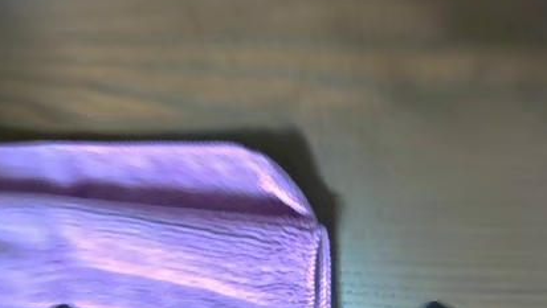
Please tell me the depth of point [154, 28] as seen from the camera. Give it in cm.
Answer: Approximately 23.3 cm.
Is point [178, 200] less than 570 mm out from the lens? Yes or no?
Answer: Yes.
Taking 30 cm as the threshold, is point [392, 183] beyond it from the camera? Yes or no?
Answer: No.
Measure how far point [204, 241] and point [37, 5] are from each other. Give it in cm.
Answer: Approximately 17.4 cm.
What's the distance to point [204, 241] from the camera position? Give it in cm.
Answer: Approximately 22.6 cm.
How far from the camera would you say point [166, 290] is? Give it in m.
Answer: Approximately 0.232 m.
